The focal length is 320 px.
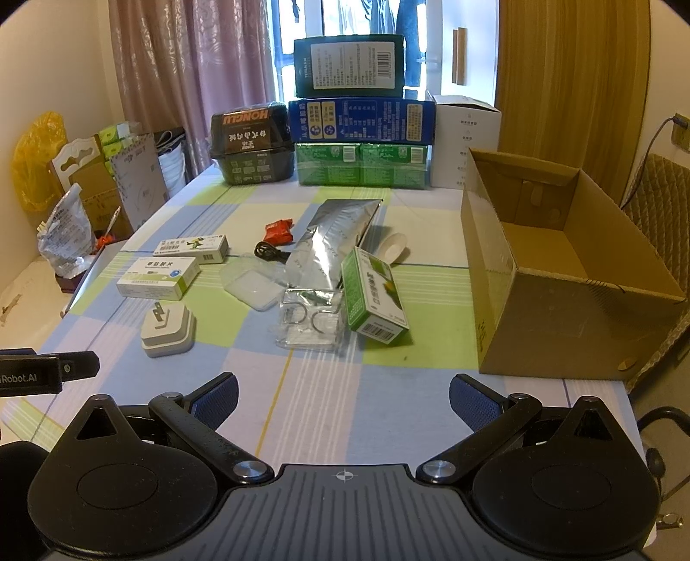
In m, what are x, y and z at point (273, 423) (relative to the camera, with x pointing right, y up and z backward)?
(-0.065, -0.113, -0.275)

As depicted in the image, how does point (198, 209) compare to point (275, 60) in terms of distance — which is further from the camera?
point (275, 60)

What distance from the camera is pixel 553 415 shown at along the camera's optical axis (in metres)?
0.07

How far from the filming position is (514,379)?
0.29m

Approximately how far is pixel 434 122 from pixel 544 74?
388mm

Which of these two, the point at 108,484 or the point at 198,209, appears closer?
the point at 108,484

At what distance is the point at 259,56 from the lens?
1229 mm

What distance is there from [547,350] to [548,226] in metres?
0.35

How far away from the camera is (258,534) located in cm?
4.0

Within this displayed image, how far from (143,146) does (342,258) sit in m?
1.32

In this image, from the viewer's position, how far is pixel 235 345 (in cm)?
34.6

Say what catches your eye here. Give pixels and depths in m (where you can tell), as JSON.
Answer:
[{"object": "silver foil pouch", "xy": [332, 233], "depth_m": 0.419}, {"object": "clear plastic case", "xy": [255, 287]}, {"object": "black container", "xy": [250, 145], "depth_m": 0.603}, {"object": "green box", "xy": [373, 298], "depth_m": 0.324}, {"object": "black cable", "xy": [268, 251]}, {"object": "white plug adapter", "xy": [168, 330], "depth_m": 0.326}]

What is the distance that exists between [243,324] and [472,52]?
1004 millimetres

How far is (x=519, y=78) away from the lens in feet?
1.84

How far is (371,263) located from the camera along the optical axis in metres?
0.37

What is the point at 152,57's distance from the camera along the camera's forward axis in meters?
1.20

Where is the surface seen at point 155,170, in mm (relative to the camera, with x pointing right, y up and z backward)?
(-895, 611, -1259)

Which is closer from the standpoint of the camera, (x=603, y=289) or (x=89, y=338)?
(x=603, y=289)
